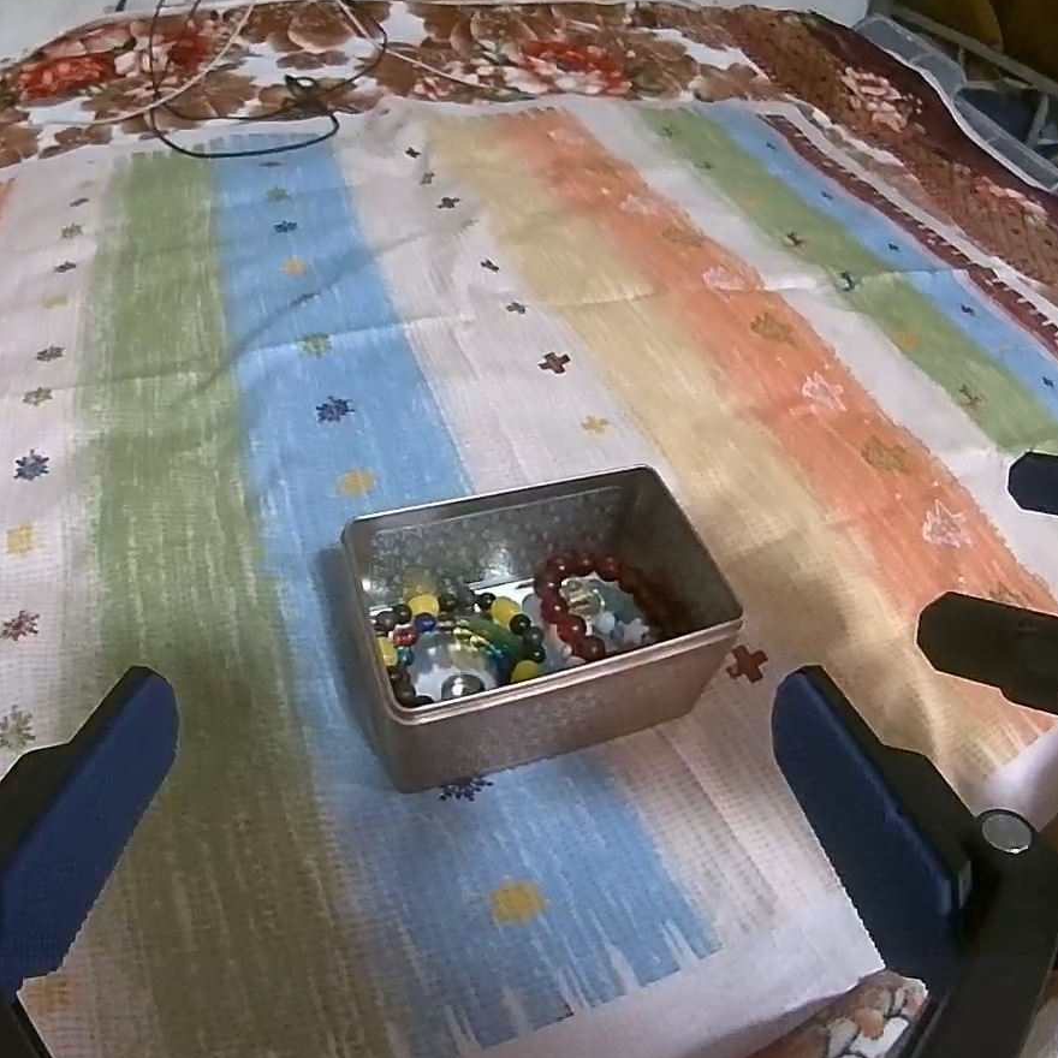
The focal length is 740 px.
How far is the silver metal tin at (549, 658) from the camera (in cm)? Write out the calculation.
Actual size ≈ 11.1 cm
Edge pixels: (515, 489), (568, 751)
Apparent size = √((568 − 515)² + (751 − 489)²) = 267 px
Depth = focal length × actual size / apparent size = 740 × 11.1 / 267 = 30.8 cm
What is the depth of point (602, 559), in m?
0.349
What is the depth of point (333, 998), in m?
0.204
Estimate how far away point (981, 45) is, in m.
0.887
